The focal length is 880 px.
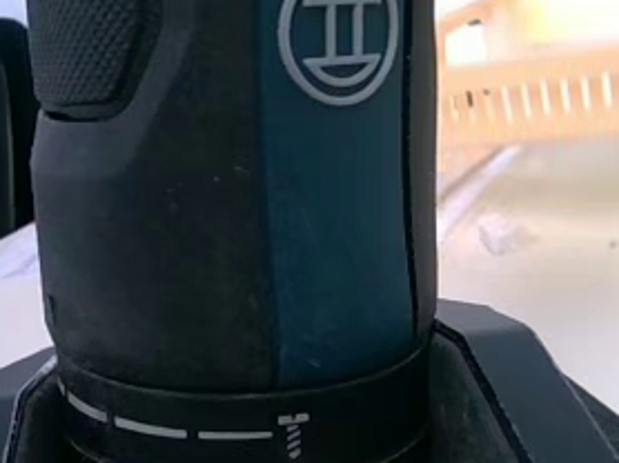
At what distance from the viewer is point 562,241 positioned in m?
0.442

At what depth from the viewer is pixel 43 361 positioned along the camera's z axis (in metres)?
0.086

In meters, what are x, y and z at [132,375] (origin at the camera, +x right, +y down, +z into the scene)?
(-0.015, 0.012, 0.074)

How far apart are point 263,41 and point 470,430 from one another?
1.41 inches

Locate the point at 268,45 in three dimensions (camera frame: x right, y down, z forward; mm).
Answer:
(-3, -14, 68)

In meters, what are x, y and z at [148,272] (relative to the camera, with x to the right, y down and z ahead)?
(-0.013, 0.003, 0.071)

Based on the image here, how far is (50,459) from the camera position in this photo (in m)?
0.078

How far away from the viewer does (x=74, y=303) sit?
0.075 m

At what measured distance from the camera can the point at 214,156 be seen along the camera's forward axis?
69 mm

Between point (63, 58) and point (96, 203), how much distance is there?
0.012 meters

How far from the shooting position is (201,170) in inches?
2.71

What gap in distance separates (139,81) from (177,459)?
0.032m

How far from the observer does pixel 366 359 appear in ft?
0.250

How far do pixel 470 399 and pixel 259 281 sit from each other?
0.80 inches

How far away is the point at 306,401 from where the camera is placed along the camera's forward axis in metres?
0.074

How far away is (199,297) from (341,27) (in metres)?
0.024

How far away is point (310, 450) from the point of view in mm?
75
